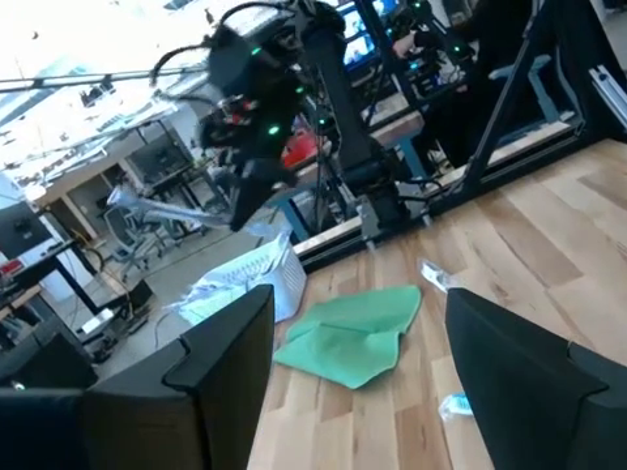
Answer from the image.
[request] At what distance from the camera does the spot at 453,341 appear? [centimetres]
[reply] 10
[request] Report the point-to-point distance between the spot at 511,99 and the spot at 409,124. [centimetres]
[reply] 101
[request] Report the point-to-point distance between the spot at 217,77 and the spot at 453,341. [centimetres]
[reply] 44
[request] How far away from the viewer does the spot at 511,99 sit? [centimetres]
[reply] 64
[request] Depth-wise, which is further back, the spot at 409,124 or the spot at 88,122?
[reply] spot at 88,122
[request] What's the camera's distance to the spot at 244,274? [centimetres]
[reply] 76
